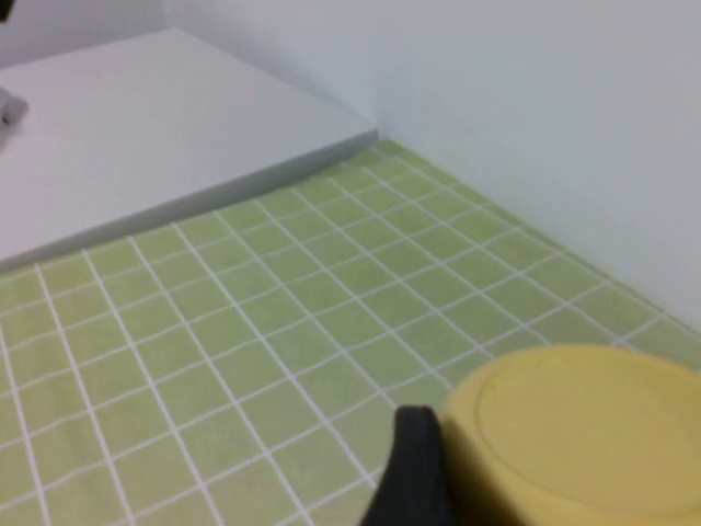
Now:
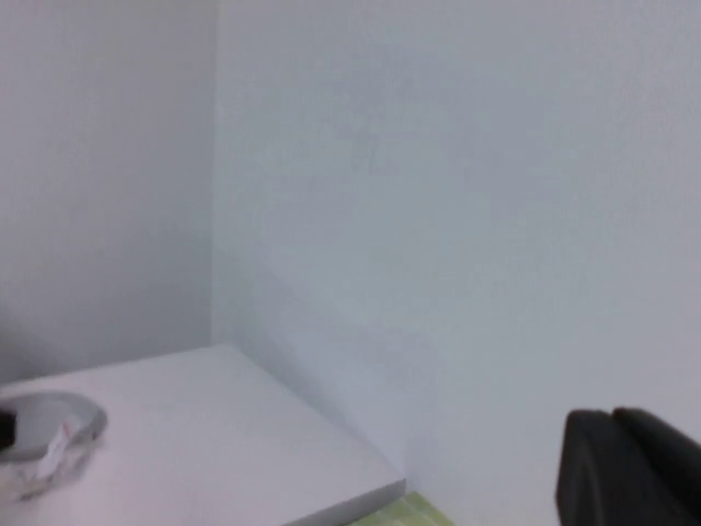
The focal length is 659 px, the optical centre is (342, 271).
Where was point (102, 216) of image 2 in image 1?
out of view
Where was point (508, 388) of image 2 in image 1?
out of view
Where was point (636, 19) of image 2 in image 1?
out of view
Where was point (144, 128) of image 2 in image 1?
out of view
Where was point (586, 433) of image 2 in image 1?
on the gripper
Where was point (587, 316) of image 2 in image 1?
out of view
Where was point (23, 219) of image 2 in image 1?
out of view
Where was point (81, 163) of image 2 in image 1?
out of view
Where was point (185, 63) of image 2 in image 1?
out of view
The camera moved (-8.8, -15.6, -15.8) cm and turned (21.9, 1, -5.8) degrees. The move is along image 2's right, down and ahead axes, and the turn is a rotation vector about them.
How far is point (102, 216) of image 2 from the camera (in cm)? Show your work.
Same point in image 1: out of view, so can't triangulate
Depth ~ 107.2 cm
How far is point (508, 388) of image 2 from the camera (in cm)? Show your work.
Same point in image 1: out of view, so can't triangulate
Depth ~ 66.9 cm
